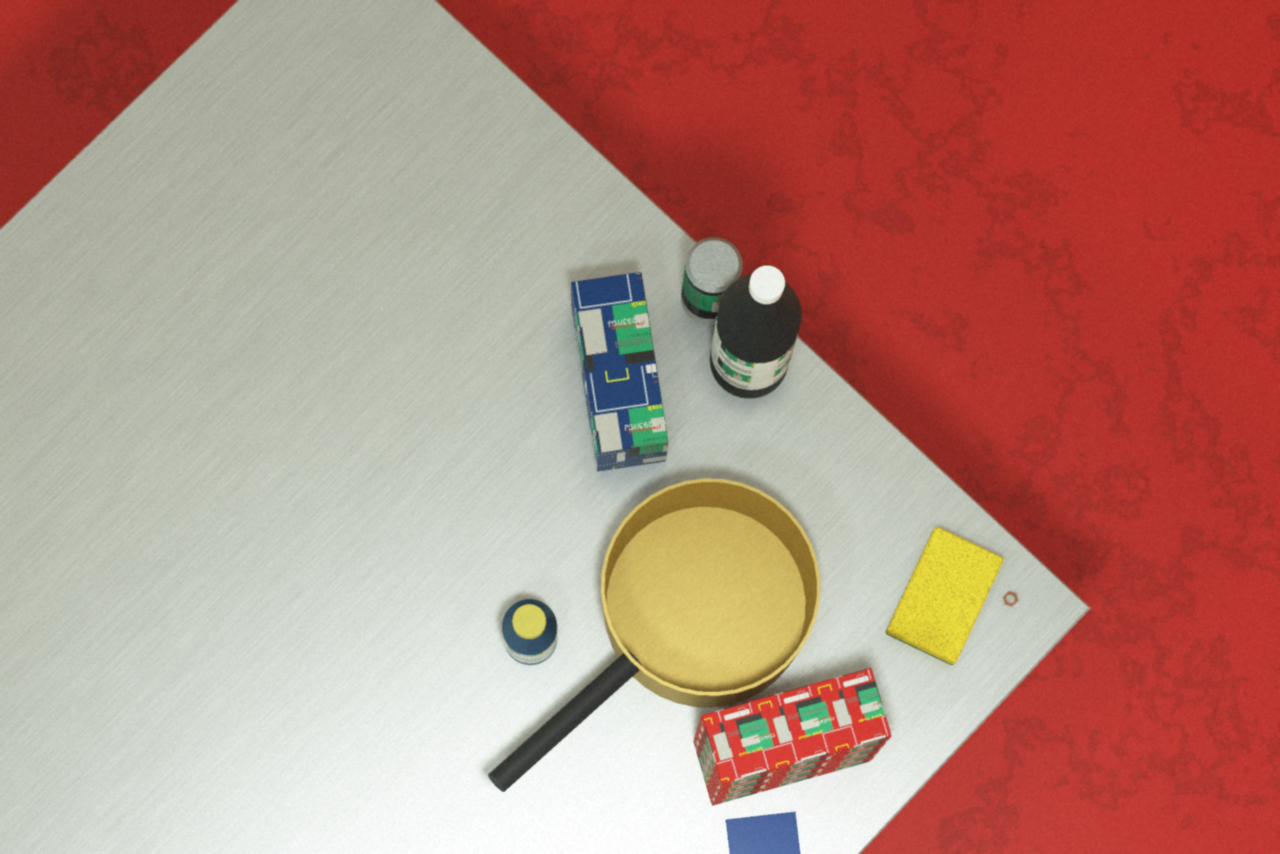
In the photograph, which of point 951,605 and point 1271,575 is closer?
point 951,605

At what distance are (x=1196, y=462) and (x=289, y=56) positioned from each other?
4.247 ft

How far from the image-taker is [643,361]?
3109mm

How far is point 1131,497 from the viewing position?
3963 millimetres

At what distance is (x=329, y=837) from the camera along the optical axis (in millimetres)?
3106

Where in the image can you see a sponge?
(944,596)

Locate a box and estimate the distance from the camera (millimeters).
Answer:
(791, 736), 2923 millimeters

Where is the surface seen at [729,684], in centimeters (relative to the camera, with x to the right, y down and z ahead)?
(8.4, 24.2, 313.9)

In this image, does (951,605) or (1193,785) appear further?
(1193,785)

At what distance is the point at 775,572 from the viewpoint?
3161 millimetres

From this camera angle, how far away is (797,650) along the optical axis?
119.47 inches

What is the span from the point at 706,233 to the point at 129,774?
3.928 ft

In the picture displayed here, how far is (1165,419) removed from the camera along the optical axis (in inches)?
156.80

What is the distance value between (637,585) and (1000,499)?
912mm

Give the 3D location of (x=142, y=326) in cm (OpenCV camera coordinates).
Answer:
(-47.6, -9.6, 320.1)

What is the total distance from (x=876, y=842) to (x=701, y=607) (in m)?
0.813

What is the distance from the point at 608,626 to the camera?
10.003 feet

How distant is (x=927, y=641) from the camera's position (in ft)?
10.261

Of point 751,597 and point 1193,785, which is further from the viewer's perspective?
point 1193,785
